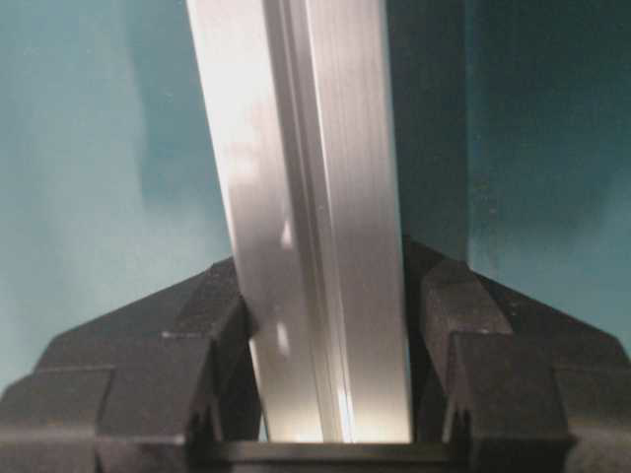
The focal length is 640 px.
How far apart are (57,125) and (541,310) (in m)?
0.122

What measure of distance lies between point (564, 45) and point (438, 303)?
7.1cm

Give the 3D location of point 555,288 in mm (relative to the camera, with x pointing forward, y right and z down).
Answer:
(163, 62, 11)

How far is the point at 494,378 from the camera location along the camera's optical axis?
0.261 ft

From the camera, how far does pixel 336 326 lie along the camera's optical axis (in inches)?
4.57

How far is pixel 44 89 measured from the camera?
0.155 metres

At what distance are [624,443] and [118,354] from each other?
0.207 feet

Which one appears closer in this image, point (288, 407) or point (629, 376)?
point (629, 376)

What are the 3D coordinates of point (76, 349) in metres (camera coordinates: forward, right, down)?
(0.089, -0.032, 0.014)

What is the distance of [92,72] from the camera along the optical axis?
153 millimetres

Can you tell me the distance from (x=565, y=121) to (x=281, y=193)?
7.6cm

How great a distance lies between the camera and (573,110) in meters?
0.143

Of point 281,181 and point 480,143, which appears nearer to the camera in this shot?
point 281,181

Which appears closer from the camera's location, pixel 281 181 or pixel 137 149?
pixel 281 181

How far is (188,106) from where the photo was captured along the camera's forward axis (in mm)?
154

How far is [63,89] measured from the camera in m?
0.155

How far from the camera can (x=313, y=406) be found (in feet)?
0.396

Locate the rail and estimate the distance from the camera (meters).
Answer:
(315, 247), 0.113 meters
